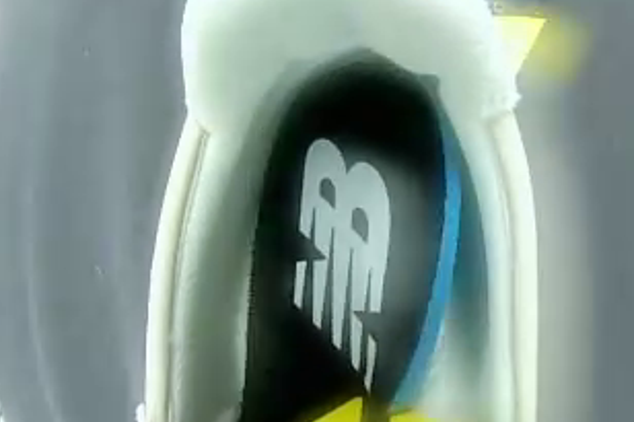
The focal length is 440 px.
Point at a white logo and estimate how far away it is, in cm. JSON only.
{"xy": [346, 221], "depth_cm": 11.2}
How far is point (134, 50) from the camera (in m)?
0.156
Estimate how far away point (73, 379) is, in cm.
15.6
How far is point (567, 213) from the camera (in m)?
0.158
